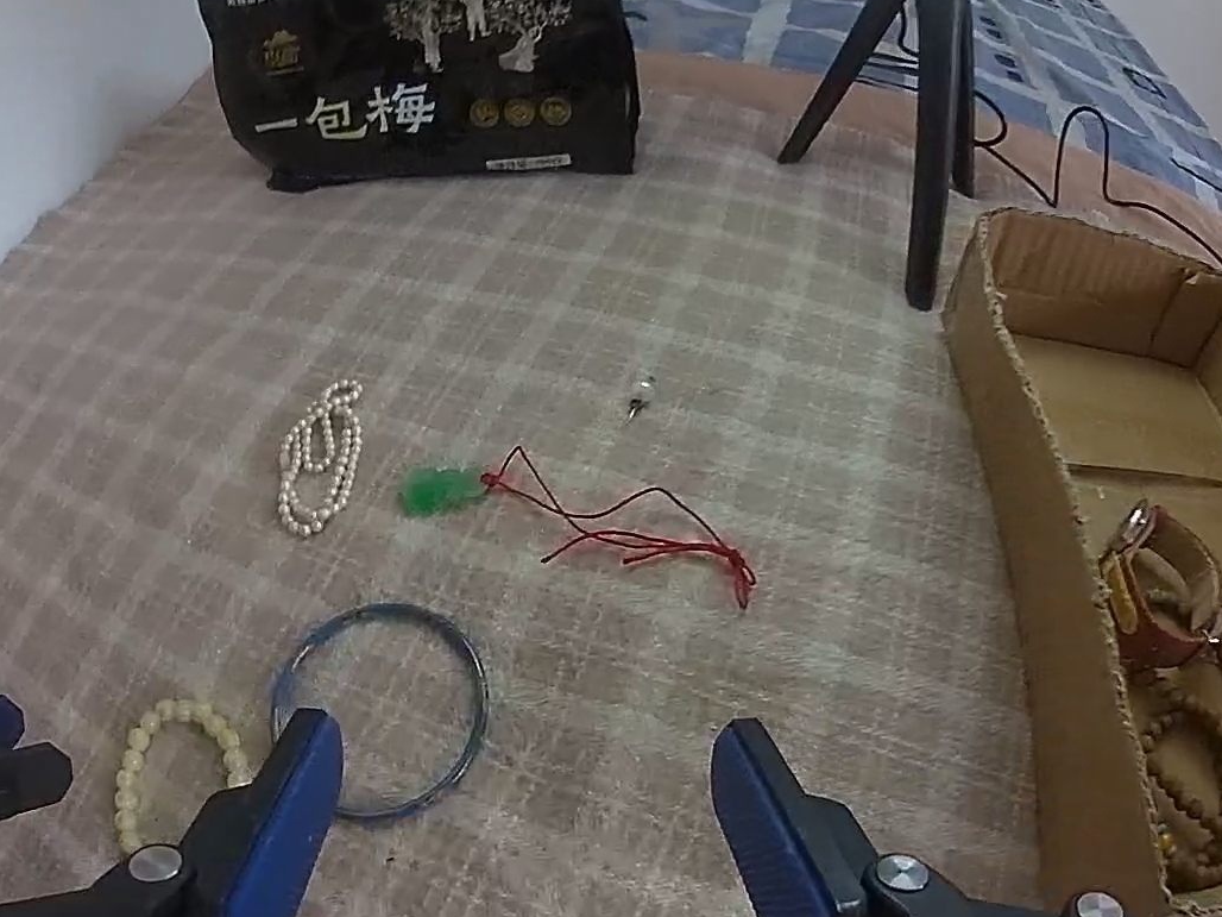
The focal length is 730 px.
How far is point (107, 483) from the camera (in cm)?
28.6
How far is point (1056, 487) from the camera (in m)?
0.163
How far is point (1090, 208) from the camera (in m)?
0.324
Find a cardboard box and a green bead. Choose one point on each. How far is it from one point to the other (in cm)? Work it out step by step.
Cardboard box: pixel (1121, 371), depth ≈ 24.5 cm
Green bead: pixel (428, 490), depth ≈ 25.8 cm
Gap in the image plane ≈ 31.5 cm
Depth gap = 25.8 - 24.5 = 1.3 cm
Straight-line distance = √(gap in the image plane² + depth gap²) = √(31.5² + 1.3²) = 31.5 cm
